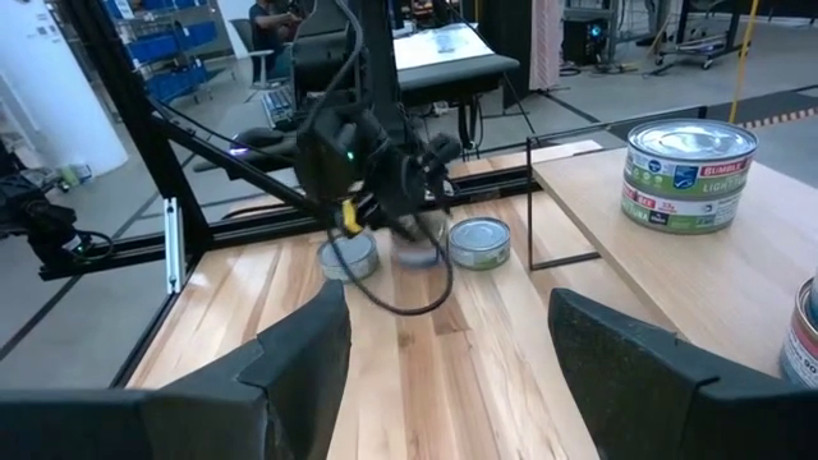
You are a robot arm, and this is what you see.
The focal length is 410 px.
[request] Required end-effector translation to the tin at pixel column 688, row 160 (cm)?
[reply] 18.4 to the right, then 0.2 up, then 19.7 forward
